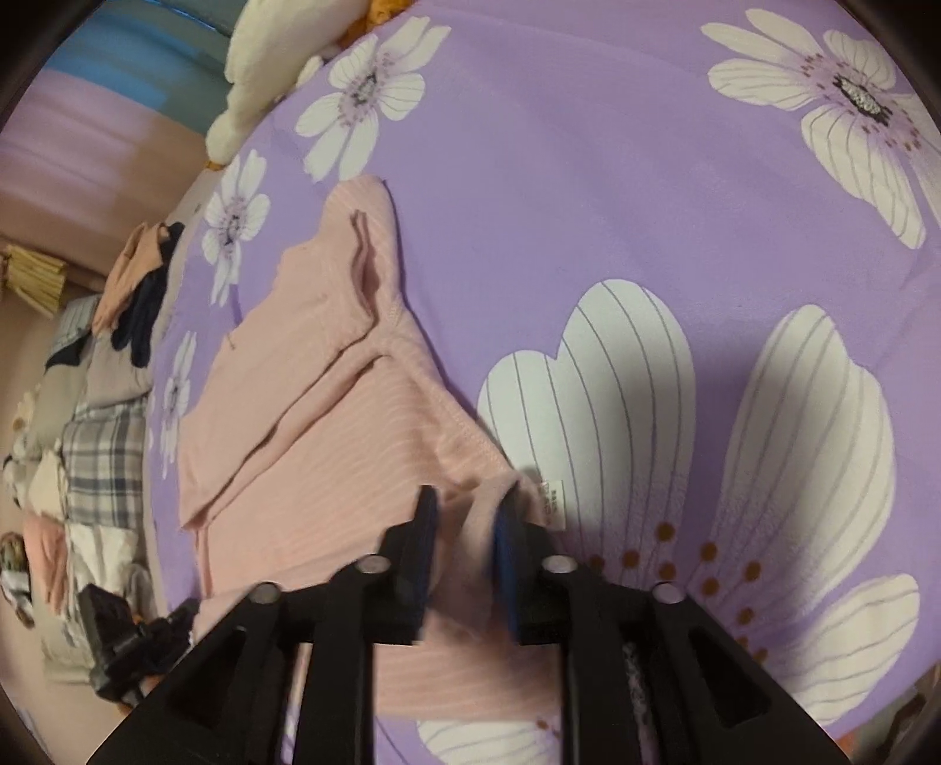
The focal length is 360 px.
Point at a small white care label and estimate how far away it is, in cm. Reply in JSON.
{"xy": [553, 489], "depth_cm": 12.3}
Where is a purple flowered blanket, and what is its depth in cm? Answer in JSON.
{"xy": [671, 235], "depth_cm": 11.3}
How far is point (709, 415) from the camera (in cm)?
9.7
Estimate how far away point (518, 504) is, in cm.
11.5
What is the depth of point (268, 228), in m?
0.35
